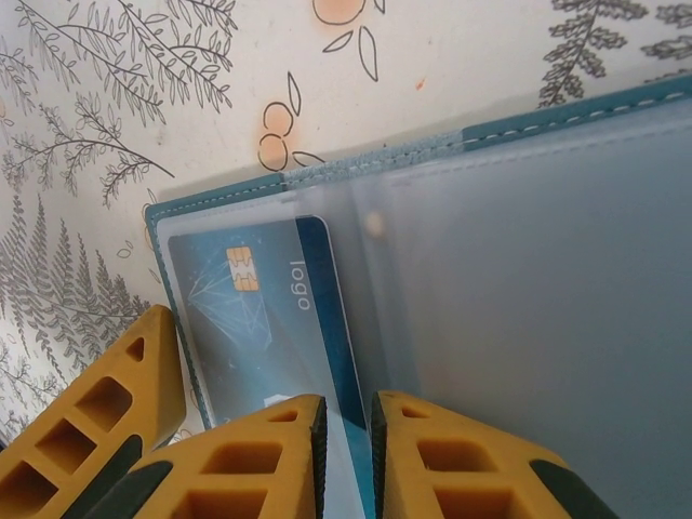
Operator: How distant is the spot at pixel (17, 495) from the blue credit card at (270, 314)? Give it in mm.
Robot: 71 millimeters
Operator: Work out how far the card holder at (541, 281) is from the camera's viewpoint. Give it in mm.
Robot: 72 millimeters
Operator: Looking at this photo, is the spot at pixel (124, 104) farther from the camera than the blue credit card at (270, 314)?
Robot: yes
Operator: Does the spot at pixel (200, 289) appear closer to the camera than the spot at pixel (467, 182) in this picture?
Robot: no
